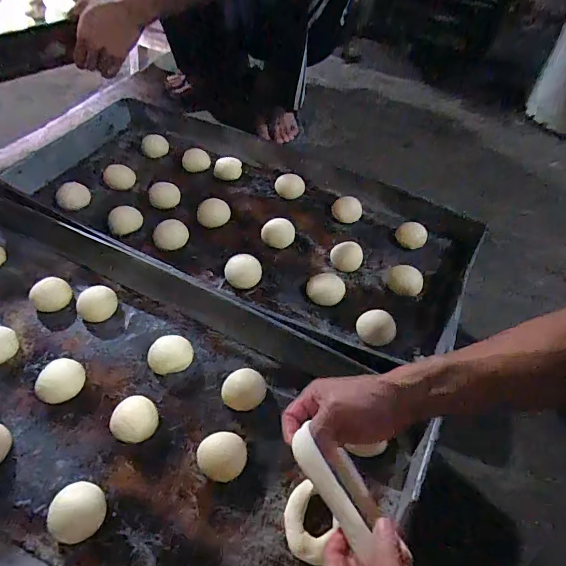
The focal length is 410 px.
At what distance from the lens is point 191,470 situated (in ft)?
1.642

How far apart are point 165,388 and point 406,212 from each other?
0.546 m

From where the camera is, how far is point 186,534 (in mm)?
461

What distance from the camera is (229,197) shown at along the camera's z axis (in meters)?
0.819

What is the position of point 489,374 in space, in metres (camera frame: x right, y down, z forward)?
(0.191, 0.084, 0.381)

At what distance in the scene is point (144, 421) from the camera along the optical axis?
513 millimetres

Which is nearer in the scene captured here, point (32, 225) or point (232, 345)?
point (232, 345)

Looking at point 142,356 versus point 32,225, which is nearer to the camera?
point 142,356

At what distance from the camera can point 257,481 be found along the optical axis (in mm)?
500

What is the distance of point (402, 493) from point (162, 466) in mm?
294

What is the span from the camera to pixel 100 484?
48.4 cm

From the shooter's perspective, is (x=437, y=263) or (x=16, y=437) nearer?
(x=16, y=437)

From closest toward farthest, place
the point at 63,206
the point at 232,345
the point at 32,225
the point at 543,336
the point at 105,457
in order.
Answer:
1. the point at 543,336
2. the point at 105,457
3. the point at 232,345
4. the point at 32,225
5. the point at 63,206

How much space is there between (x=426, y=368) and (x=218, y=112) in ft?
3.463

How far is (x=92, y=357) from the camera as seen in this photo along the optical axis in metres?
0.592

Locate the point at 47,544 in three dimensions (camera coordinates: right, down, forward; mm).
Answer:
(-257, 284, 449)

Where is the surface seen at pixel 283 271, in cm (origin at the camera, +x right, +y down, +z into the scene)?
(0.1, -2.0, 69.8)

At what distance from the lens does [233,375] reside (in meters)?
0.554

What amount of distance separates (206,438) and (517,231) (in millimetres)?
713

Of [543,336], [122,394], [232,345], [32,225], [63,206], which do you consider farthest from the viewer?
[63,206]

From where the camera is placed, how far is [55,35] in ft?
2.451

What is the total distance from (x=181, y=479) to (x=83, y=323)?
0.280 meters

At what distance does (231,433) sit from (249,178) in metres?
0.533
